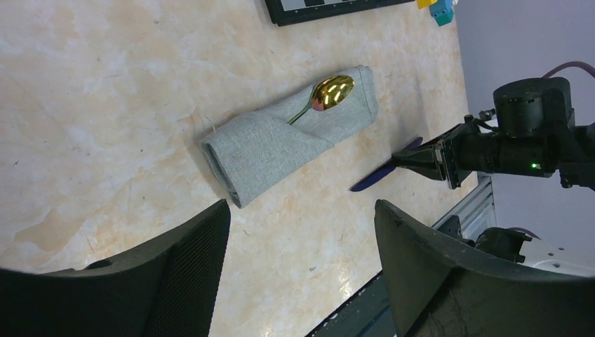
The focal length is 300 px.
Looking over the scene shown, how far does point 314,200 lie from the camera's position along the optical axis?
1.337ft

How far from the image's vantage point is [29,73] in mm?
226

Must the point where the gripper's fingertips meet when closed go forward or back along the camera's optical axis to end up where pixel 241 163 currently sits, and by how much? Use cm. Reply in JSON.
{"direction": "forward", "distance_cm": 15.4}

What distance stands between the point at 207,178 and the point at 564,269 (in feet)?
1.631

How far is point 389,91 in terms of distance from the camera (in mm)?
512

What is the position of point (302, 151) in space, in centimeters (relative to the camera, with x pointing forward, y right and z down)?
(36.1, 0.0, -2.0)

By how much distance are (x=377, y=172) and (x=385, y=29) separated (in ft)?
0.791

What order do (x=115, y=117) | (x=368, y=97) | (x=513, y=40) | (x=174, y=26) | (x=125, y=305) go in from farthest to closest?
(x=513, y=40), (x=368, y=97), (x=174, y=26), (x=115, y=117), (x=125, y=305)

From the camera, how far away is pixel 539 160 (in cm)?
36.2

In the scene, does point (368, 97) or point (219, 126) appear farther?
point (368, 97)

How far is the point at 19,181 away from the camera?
0.730 ft

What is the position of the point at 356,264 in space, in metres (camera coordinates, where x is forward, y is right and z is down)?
(0.461, 0.083, 0.146)

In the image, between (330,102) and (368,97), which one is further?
(368,97)

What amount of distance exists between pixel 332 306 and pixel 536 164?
0.322 m

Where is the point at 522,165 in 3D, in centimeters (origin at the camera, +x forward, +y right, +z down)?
(37.8, 27.7, -0.4)

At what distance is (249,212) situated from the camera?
1.132ft

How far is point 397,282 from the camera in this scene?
0.114 metres

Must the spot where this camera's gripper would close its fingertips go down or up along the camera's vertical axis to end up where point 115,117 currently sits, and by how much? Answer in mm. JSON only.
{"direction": "up", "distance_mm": 63}

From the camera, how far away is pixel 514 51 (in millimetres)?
655

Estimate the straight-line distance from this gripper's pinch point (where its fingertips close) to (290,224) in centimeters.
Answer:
23.9

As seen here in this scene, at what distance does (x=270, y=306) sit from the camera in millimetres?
363

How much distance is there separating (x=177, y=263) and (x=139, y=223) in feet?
0.718

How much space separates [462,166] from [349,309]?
0.881 feet

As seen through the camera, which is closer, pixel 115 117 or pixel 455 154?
pixel 115 117

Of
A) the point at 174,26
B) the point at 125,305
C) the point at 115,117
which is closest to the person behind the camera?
the point at 125,305

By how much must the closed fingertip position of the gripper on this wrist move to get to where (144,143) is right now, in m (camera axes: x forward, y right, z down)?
(0.127, -0.145, -0.042)

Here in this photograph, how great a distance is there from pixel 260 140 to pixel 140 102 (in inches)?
4.61
